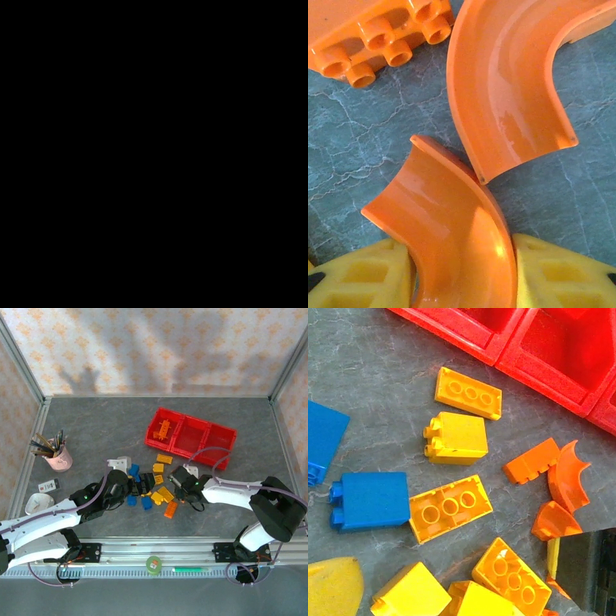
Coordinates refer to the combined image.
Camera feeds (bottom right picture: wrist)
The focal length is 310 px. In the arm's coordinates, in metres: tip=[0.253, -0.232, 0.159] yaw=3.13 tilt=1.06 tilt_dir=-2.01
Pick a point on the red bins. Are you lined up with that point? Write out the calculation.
Red bins: at (456, 325)
Going straight down, the gripper lands at: (395, 590)
Error right in the image ≈ 0.015 m
Error up in the image ≈ 0.216 m
Image right, in the arm's axes = (cos(yaw), sin(yaw)) = (cos(3.13), sin(3.13)) = (-1.000, 0.012)
Image up, in the arm's axes = (-sin(yaw), cos(yaw)) = (-0.012, -1.000)
Move = error right × image right + error up × image up = 0.015 × (-1.000, 0.012) + 0.216 × (-0.012, -1.000) = (-0.018, -0.216) m
Target = tip + move = (0.253, -0.232) + (-0.018, -0.216) = (0.235, -0.448) m
Distance to move = √((-0.018)² + (-0.216)²) = 0.217 m
Lined up (within 0.02 m)? 0.217 ≥ 0.02, so no
